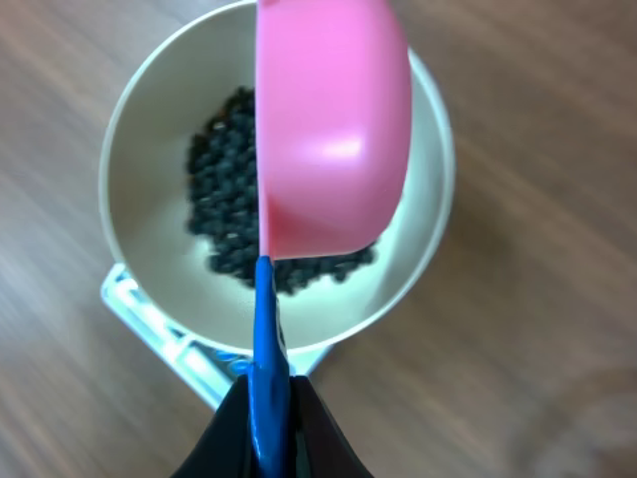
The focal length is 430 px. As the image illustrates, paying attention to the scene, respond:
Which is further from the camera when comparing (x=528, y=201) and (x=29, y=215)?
(x=29, y=215)

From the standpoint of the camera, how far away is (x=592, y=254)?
271 millimetres

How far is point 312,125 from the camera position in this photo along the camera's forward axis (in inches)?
4.03

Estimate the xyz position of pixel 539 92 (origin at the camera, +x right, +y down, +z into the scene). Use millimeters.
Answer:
(135, -90, 278)

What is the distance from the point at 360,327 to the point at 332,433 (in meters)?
0.12

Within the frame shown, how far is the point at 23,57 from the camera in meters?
0.34

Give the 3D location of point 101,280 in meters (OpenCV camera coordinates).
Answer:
(-0.170, 0.033, 0.322)

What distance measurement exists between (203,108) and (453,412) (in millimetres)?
243

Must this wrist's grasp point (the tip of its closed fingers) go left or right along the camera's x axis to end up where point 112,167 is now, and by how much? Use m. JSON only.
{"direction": "left", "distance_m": 0.097}

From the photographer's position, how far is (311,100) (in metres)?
0.10

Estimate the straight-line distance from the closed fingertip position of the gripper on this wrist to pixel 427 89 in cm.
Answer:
14.5

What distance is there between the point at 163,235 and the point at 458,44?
22.2cm

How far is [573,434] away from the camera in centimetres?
26.9

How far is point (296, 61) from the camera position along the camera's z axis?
10.3cm

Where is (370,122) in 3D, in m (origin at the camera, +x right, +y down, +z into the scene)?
(0.012, -0.027, 0.103)

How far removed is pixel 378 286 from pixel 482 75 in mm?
162

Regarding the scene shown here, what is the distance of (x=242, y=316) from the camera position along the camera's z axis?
23.1cm

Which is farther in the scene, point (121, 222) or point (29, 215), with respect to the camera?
point (29, 215)

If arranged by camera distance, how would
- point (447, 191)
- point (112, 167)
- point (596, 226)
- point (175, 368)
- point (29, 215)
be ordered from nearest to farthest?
point (447, 191), point (112, 167), point (596, 226), point (175, 368), point (29, 215)

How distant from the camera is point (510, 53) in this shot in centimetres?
28.1

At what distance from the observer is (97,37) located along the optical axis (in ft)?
1.08

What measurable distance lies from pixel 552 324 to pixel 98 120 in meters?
0.35

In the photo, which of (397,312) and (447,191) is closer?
(447,191)

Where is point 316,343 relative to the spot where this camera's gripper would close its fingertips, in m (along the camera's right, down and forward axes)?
(0.008, 0.011, 0.096)

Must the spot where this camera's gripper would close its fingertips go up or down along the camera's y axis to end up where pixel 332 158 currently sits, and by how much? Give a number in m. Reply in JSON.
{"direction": "up", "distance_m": 0.054}

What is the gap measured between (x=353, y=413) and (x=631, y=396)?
0.526 feet

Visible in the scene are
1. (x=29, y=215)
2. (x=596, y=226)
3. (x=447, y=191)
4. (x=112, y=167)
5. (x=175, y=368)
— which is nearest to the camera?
(x=447, y=191)
